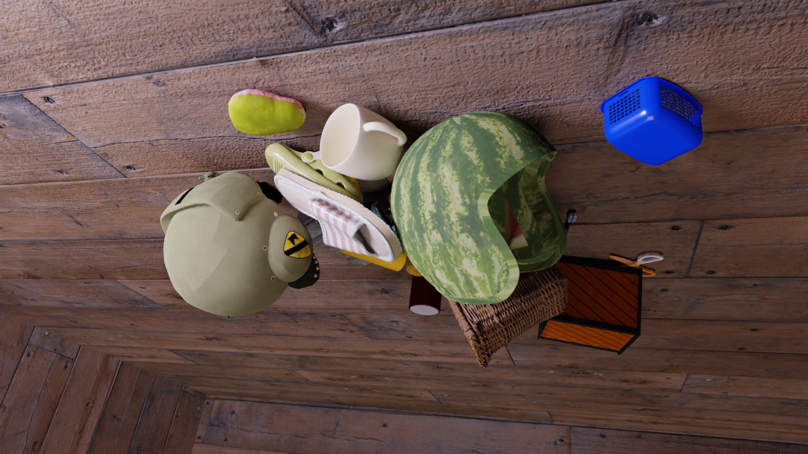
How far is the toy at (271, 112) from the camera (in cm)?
83.7
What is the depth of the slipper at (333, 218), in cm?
86.4
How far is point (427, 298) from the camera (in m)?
1.330
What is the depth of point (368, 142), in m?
0.781
